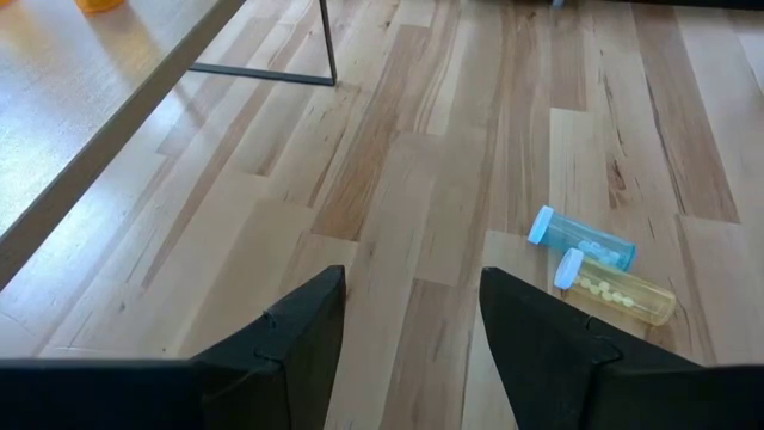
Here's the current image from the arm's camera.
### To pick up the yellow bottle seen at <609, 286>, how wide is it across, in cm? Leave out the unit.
2.2

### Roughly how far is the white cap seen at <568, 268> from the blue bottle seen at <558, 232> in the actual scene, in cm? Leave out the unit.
2.9

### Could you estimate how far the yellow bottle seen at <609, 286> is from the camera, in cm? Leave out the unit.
24.4

